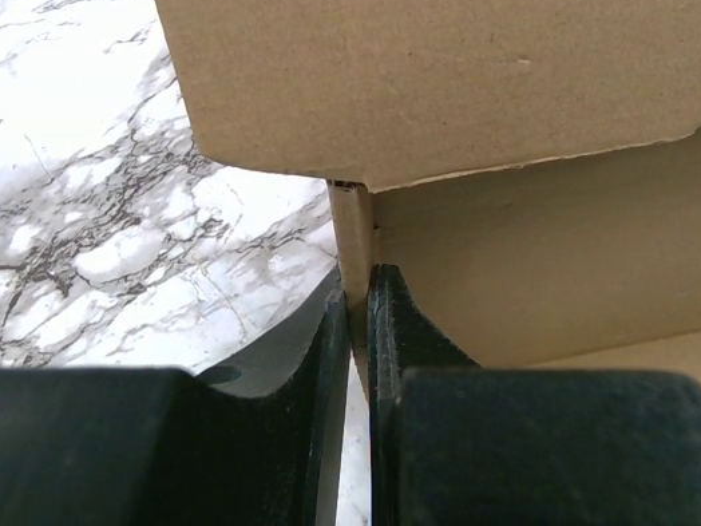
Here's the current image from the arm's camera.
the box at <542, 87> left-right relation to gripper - Right.
